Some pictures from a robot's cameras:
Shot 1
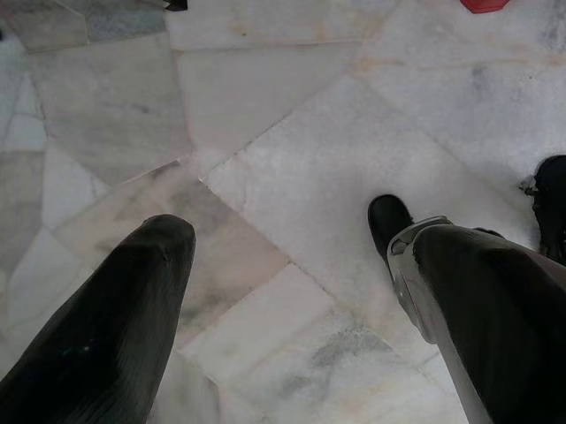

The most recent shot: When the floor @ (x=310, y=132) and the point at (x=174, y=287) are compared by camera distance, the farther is the floor @ (x=310, y=132).
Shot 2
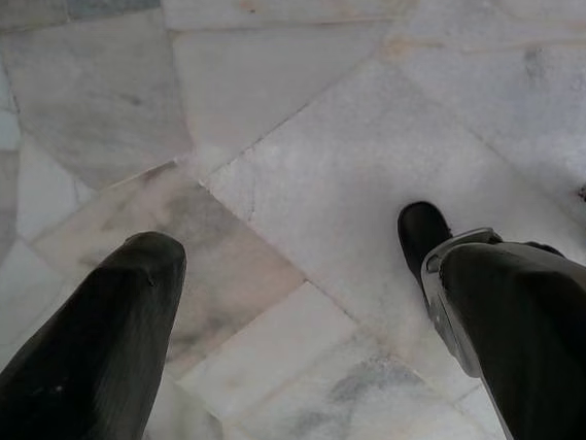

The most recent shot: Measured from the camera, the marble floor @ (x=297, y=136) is 63.6cm away.
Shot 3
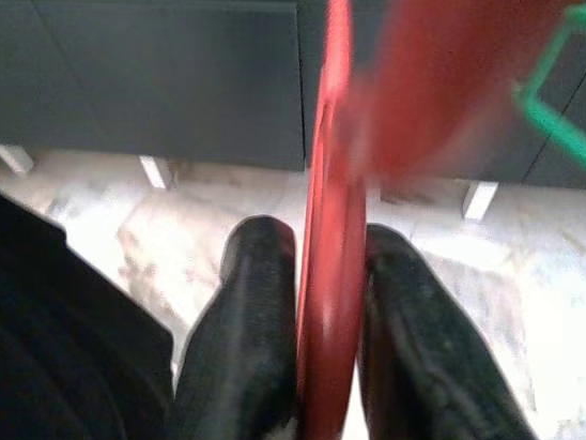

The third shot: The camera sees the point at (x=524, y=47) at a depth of 7.0cm.
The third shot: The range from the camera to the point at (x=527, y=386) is 77.0cm.
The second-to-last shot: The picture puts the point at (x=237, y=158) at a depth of 65.6cm.
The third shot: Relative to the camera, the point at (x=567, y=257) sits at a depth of 90.1cm.
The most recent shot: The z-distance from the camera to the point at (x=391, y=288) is 7.3cm.
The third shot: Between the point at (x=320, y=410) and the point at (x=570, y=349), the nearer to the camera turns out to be the point at (x=320, y=410).
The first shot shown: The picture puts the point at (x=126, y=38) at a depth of 67.2cm.
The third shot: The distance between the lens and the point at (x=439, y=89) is 7.7cm.
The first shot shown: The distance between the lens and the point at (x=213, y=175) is 66.7cm.
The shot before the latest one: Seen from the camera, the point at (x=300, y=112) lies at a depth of 63.2cm.
